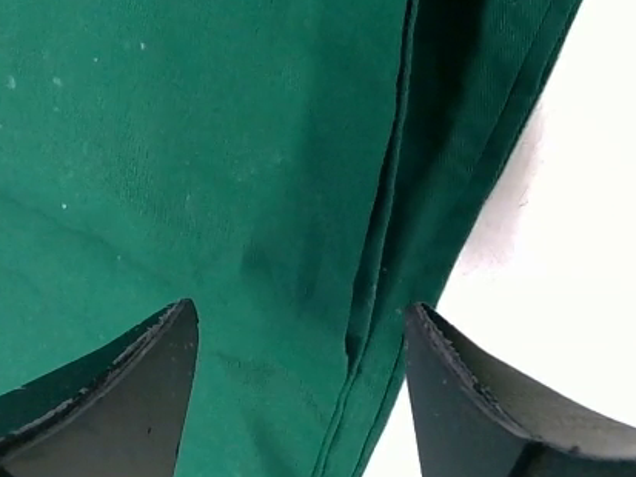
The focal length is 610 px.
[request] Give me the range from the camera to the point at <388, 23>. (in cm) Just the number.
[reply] 15.2
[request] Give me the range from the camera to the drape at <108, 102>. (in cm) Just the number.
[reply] 18.8
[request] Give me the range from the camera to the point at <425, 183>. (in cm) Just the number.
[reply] 16.6
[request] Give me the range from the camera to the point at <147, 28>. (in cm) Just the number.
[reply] 17.3
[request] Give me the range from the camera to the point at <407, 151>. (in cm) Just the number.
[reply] 16.3
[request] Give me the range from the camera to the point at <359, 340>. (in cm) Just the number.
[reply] 19.2
